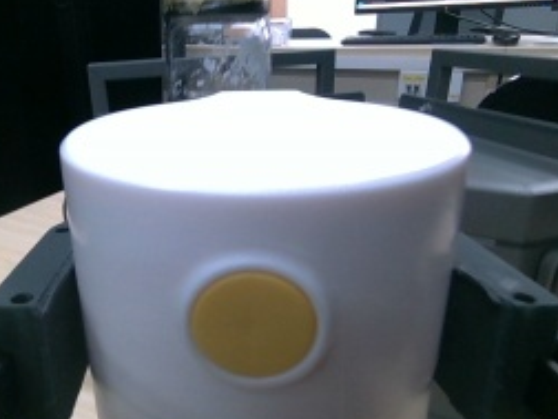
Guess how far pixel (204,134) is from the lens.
7.3 cm.
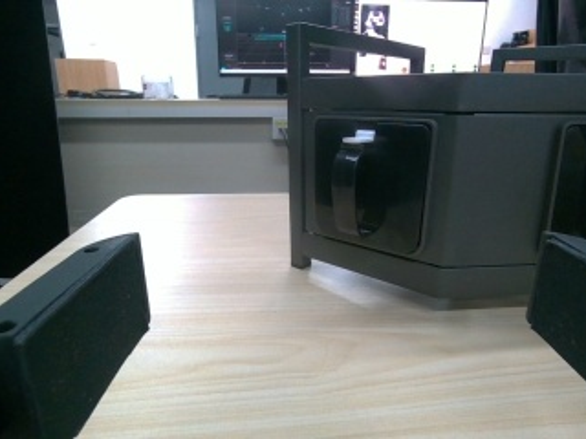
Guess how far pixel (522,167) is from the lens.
17.0 cm.
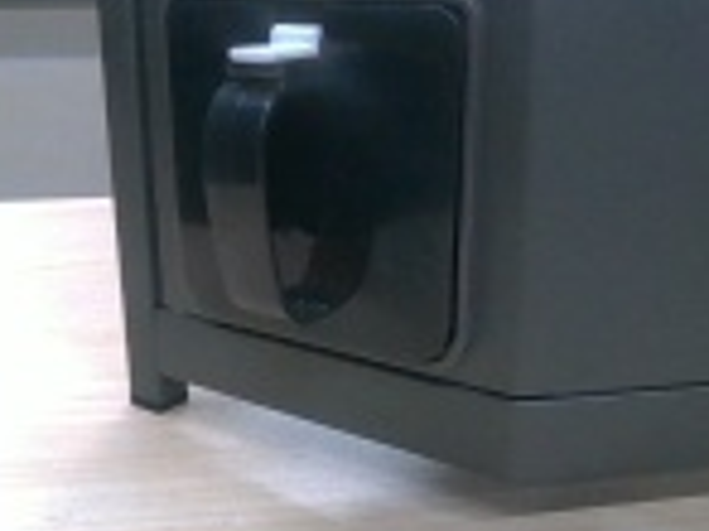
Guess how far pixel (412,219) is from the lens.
17.5 cm.
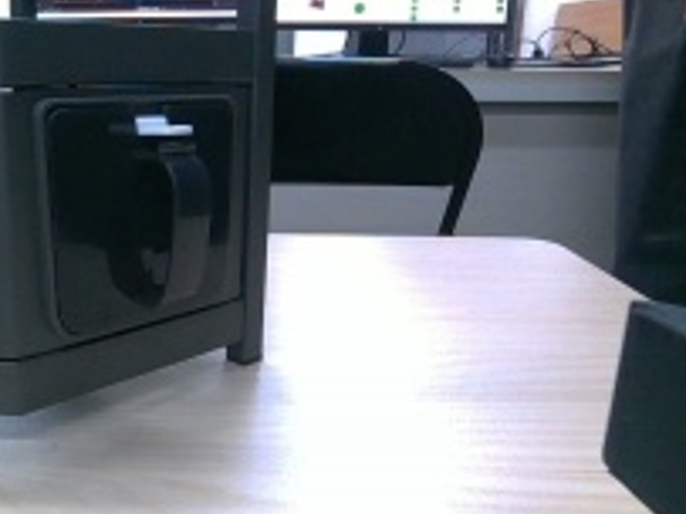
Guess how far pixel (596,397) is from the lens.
24.4 cm.
